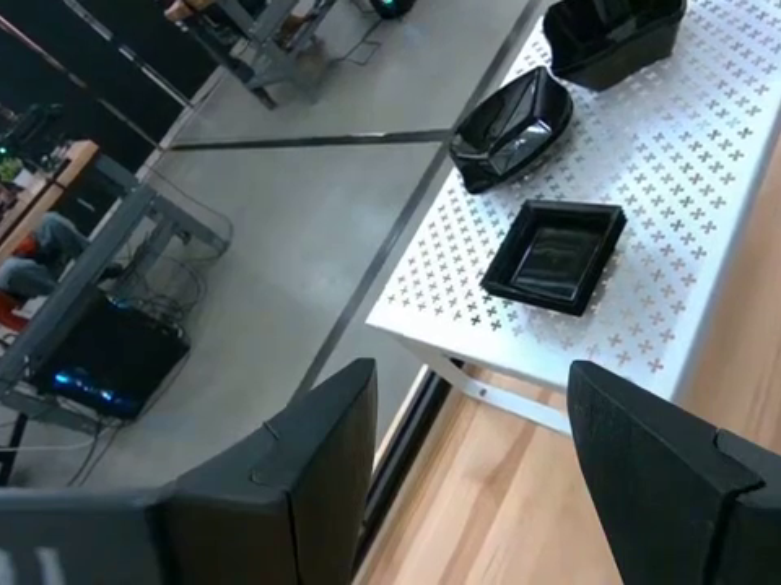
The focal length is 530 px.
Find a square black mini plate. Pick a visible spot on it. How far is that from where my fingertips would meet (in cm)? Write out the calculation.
Where the fingertips would meet: pixel (481, 388), depth ≈ 11.0 cm
Square black mini plate: pixel (554, 252), depth ≈ 29.4 cm
Ahead = object depth - fingertip depth = 29.4 - 11.0 = 18.4 cm
Right of the fingertips ≈ 5.8 cm
Down from the fingertips ≈ -4.4 cm
Distance = √(ahead² + right² + down²) = √(18.4² + 5.8² + (-4.4)²) = 19.8 cm
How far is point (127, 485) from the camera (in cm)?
231.8
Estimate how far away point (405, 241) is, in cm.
210.4
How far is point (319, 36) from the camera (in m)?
3.601
